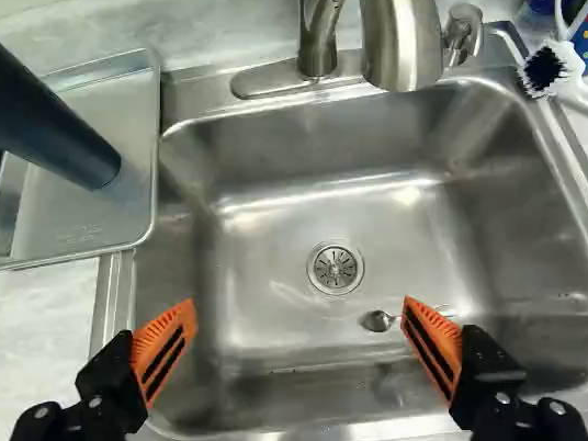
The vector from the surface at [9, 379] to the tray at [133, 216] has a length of 0.29 meters.
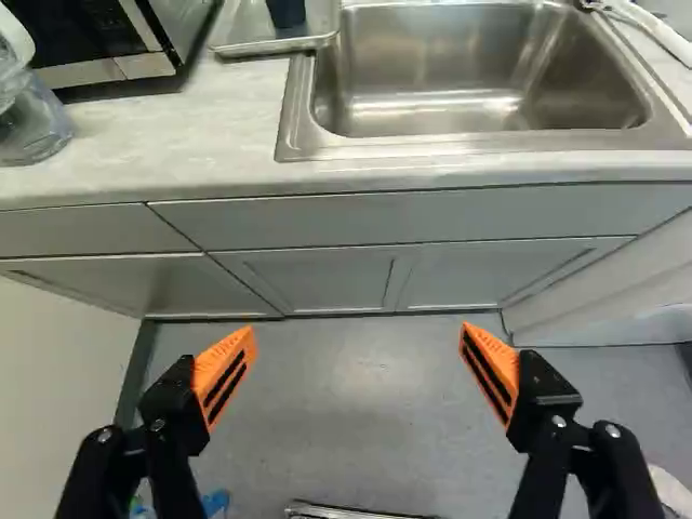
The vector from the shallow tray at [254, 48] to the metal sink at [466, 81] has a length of 0.50 meters.
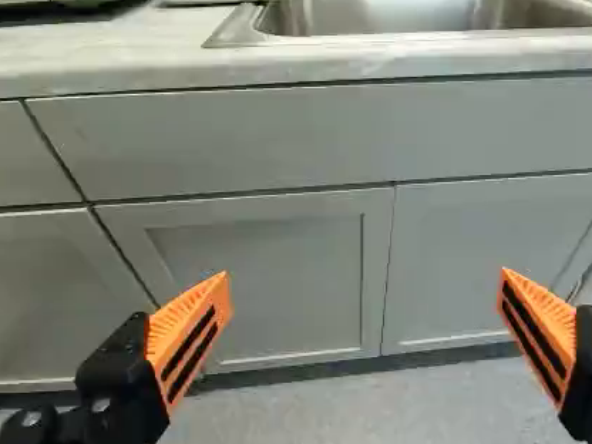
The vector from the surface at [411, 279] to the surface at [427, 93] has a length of 0.40 meters.
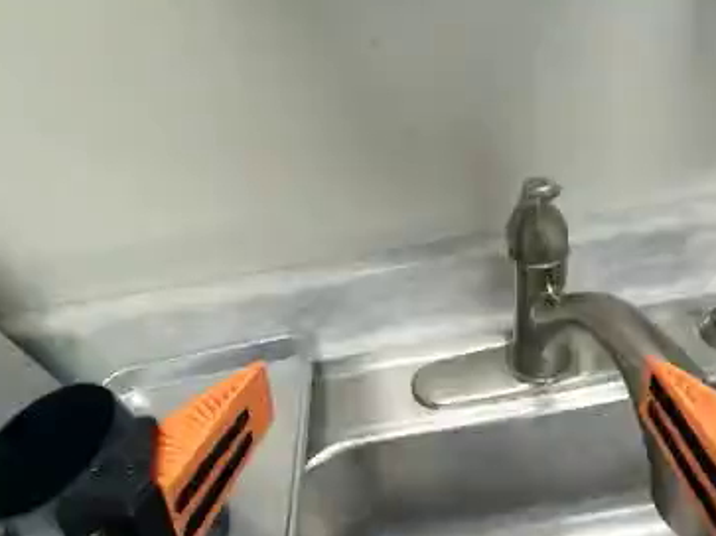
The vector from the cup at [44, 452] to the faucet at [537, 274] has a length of 0.37 meters.
